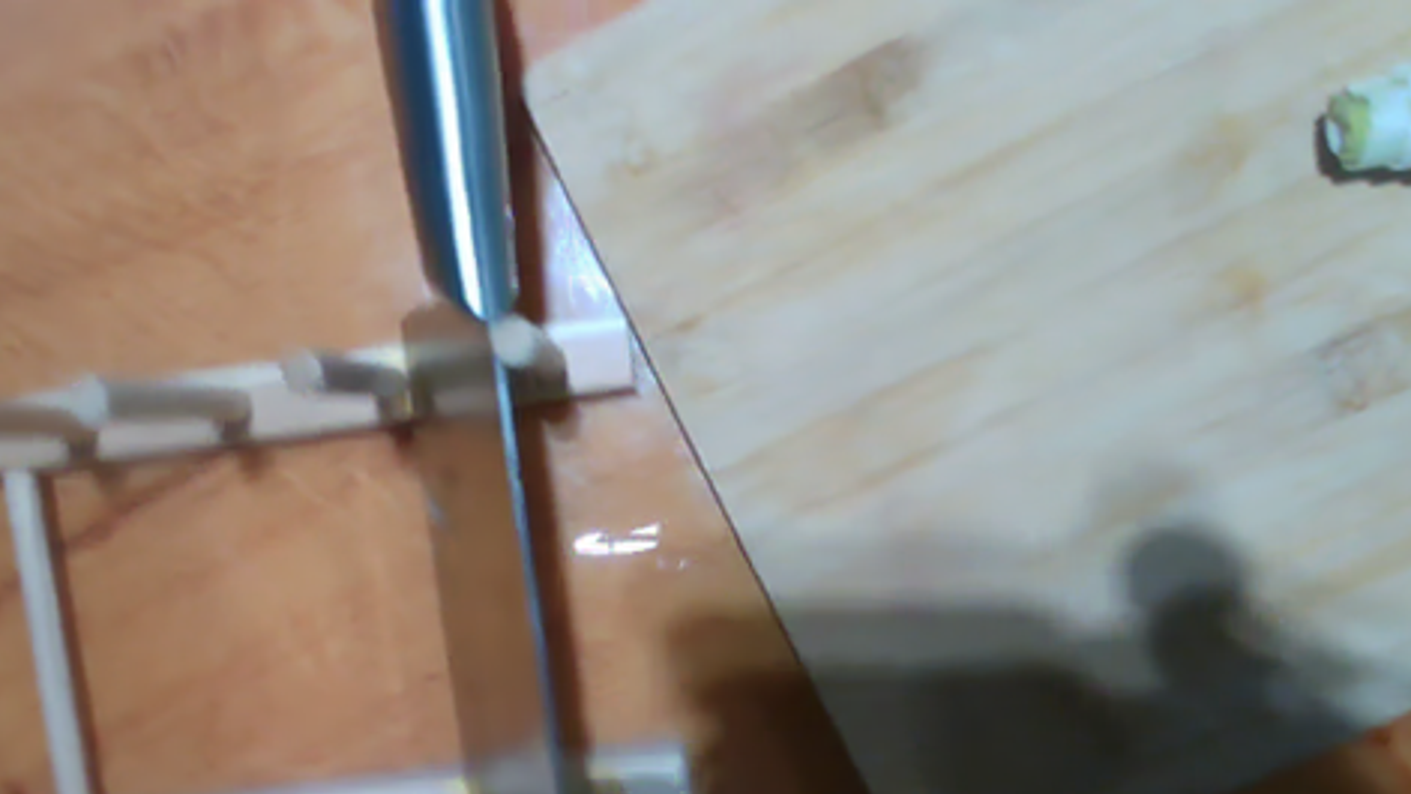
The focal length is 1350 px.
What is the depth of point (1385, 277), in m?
0.333
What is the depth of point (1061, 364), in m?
0.342
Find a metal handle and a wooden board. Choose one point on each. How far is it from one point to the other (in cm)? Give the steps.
Metal handle: pixel (441, 70), depth ≈ 27.5 cm
Wooden board: pixel (1061, 349), depth ≈ 34.1 cm
Gap across the image ≈ 15.8 cm
Depth gap = 34.1 - 27.5 = 6.6 cm
Straight-line distance = sqrt(gap across the image^2 + depth gap^2) = sqrt(15.8^2 + 6.6^2) = 17.1 cm
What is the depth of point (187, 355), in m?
0.378
